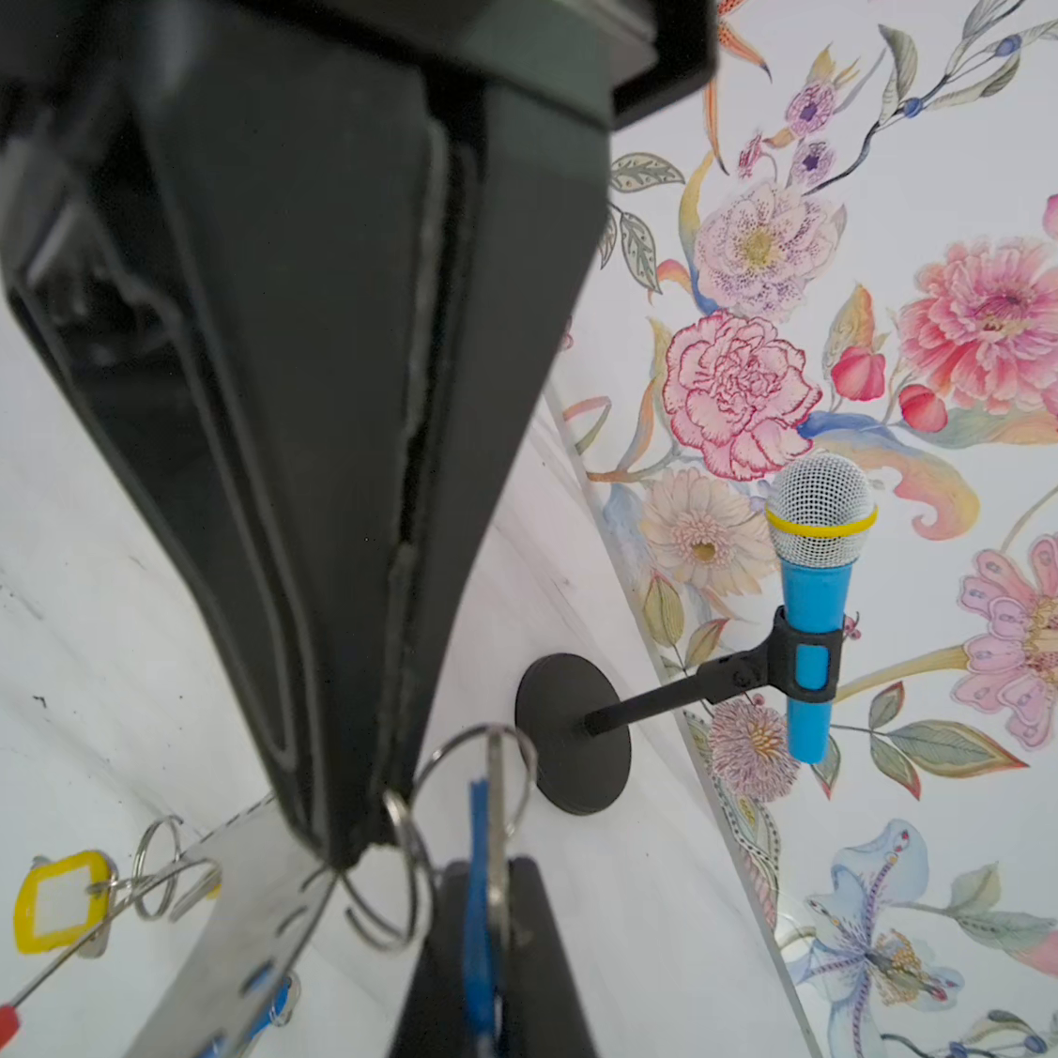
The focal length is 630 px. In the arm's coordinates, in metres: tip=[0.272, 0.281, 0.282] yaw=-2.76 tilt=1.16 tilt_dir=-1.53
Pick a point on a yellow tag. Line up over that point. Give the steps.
Yellow tag: pixel (59, 902)
Spot straight below the gripper: (93, 944)
Gap right in the image ≈ -0.016 m
Gap up in the image ≈ 0.015 m
Image right, in the arm's axes = (cos(yaw), sin(yaw)) = (cos(-2.76), sin(-2.76)) = (-0.928, -0.372)
Image up, in the arm's axes = (-sin(yaw), cos(yaw)) = (0.372, -0.928)
Move = gap right × image right + gap up × image up = -0.016 × (-0.928, -0.372) + 0.015 × (0.372, -0.928) = (0.020, -0.008) m
New position = tip + move = (0.272, 0.281) + (0.020, -0.008) = (0.292, 0.273) m
Length of the move = √(0.020² + (-0.008)²) = 0.022 m
Already lined up (within 0.02 m)? 0.022 ≥ 0.02, so no
